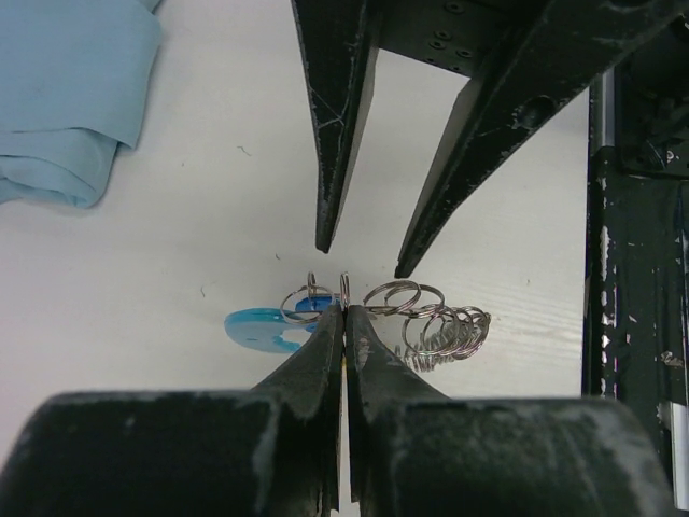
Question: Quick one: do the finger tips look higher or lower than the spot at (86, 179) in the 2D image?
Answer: Lower.

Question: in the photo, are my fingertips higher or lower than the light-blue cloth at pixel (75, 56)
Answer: Lower.

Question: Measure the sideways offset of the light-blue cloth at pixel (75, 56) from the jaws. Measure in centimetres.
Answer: 24.5 cm left.

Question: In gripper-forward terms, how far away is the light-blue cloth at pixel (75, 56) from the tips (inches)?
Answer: 11.9 in.

